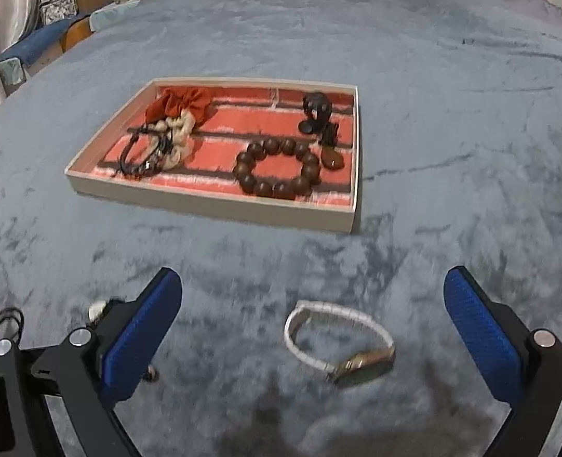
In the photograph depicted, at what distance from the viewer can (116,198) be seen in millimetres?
321

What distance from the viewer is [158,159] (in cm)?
35.0

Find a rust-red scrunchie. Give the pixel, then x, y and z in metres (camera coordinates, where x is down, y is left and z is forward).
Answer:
(177, 102), at (-0.165, 0.143, 0.397)

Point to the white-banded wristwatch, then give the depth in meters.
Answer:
(341, 344), 0.228 meters

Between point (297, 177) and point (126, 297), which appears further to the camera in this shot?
point (297, 177)

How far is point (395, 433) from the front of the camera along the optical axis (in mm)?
183

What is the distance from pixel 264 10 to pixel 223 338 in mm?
966

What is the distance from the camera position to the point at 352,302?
0.249m

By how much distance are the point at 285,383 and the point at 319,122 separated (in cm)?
29.9

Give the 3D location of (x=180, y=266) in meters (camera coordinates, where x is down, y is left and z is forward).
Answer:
(0.035, 0.089, 0.274)

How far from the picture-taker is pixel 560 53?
1.146ft

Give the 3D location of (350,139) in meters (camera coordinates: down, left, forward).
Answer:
(-0.110, -0.086, 0.385)

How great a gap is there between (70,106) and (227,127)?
1.201 feet

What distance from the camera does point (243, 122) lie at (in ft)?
1.372

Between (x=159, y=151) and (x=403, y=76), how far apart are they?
1.423 ft

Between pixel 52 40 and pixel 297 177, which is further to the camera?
pixel 52 40

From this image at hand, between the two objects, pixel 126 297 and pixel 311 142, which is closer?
pixel 126 297

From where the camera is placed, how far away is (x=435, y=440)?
17.4 cm

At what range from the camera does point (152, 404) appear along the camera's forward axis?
0.199 m
